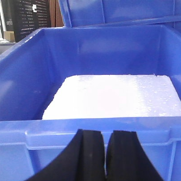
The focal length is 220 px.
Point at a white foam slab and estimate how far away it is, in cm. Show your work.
Pixel: (113, 95)
Endpoints: (53, 97), (177, 94)
Size in the image = sqrt((177 - 53)**2 + (97 - 94)**2) = 124 px
Actual size ~ 24.3 cm
Distance from the camera = focal length * actual size / size in the image = 220 * 24.3 / 124 = 43.1 cm
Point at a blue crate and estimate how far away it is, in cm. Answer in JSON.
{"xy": [105, 53], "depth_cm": 62.0}
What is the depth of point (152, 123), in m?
0.183
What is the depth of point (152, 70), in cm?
63.4
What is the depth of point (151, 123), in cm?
18.3
